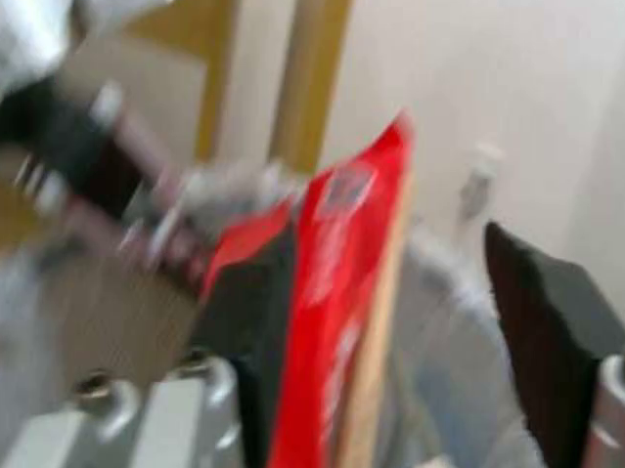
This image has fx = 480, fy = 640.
Operator: Where along the depth axis is the surface at x=368, y=89, counting from the camera? (in millimetres)
Robot: 1167
Operator: camera to the surface at x=418, y=113 distance pls
(in millimetres)
Robot: 1182
Operator: For this image, is the surface at x=335, y=36 less than 1000 mm away from the camera? Return a boolean.
Robot: True
Operator: How far do you reckon the surface at x=335, y=36 is from the surface at x=588, y=57? (in millimetres)
Robot: 1048
